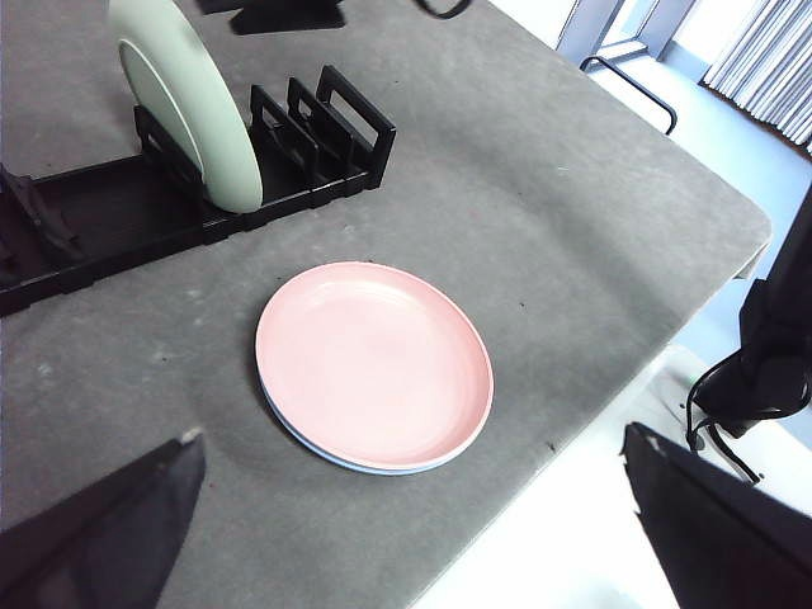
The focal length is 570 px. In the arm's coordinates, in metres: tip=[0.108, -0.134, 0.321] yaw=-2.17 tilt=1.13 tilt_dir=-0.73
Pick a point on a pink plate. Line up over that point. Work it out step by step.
Pink plate: at (376, 363)
Spot straight below the gripper: below the picture
Error right in the picture ≈ 0.039 m
Error up in the picture ≈ 0.240 m
Picture right, in the arm's axes = (cos(yaw), sin(yaw)) = (cos(-2.17), sin(-2.17)) = (-0.564, -0.826)
Picture up, in the arm's axes = (-sin(yaw), cos(yaw)) = (0.826, -0.564)
Move = error right × picture right + error up × picture up = 0.039 × (-0.564, -0.826) + 0.240 × (0.826, -0.564) = (0.176, -0.168) m
New position = tip + move = (0.108, -0.134) + (0.176, -0.168) = (0.284, -0.302) m
Length of the move = √(0.176² + (-0.168)²) = 0.243 m
Lined up before moving (within 0.02 m)? 0.243 ≥ 0.02, so no
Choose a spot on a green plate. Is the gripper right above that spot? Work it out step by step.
Green plate: at (183, 102)
Spot straight below the gripper: below the picture
Error right in the picture ≈ -0.136 m
Error up in the picture ≈ 0.325 m
Picture right, in the arm's axes = (cos(yaw), sin(yaw)) = (cos(-2.17), sin(-2.17)) = (-0.564, -0.826)
Picture up, in the arm's axes = (-sin(yaw), cos(yaw)) = (0.826, -0.564)
Move = error right × picture right + error up × picture up = -0.136 × (-0.564, -0.826) + 0.325 × (0.826, -0.564) = (0.345, -0.071) m
New position = tip + move = (0.108, -0.134) + (0.345, -0.071) = (0.453, -0.205) m
Length of the move = √(0.345² + (-0.071)²) = 0.352 m
Lined up (within 0.02 m)? 0.352 ≥ 0.02, so no
